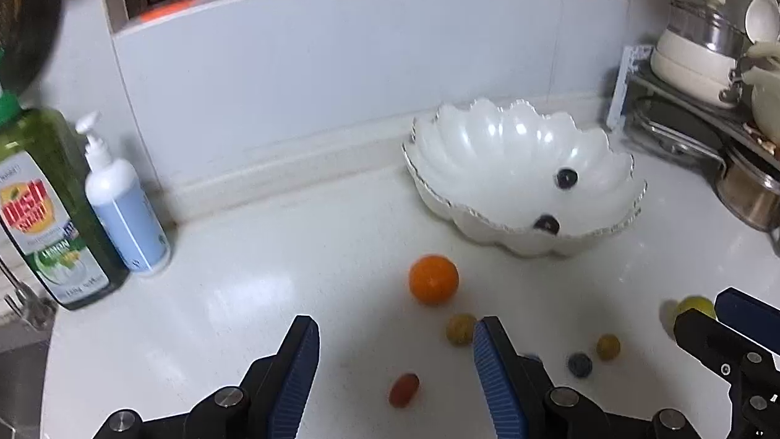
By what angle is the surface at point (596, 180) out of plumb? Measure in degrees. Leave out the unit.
49

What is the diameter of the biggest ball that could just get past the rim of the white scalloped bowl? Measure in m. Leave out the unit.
0.265

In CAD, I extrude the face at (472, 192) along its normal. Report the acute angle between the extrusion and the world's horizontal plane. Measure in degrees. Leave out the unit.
85

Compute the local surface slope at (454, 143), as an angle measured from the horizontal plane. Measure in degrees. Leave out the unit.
50

